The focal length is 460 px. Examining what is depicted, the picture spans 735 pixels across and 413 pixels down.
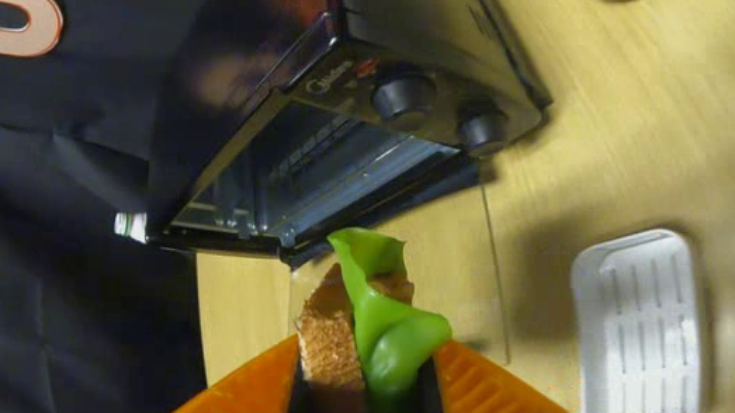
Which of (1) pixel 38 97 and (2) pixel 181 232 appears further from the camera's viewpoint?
(1) pixel 38 97

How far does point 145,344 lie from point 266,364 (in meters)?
1.108

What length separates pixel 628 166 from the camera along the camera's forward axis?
26.6cm

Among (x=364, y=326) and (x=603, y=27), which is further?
(x=603, y=27)

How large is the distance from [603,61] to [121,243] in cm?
113.1

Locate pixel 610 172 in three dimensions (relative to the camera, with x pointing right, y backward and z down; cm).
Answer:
(16.1, -27.5, -2.2)

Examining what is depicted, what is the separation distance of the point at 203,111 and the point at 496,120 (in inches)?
8.11

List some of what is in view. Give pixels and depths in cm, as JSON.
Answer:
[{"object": "sandwich", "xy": [360, 356], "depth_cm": 12.3}, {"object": "toaster oven", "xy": [346, 75], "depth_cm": 22.0}]

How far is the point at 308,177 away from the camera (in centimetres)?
44.7

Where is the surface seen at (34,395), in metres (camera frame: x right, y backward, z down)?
(-0.820, -0.837, 0.587)

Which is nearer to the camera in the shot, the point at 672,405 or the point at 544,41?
the point at 672,405

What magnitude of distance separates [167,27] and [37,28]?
0.877 feet

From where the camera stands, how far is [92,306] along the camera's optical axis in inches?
38.36

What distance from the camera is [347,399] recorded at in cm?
11.6

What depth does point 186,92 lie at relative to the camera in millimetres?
359

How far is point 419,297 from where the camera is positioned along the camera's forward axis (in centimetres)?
38.7

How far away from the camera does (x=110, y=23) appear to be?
66.6 cm

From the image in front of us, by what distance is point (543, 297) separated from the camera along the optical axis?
0.304m
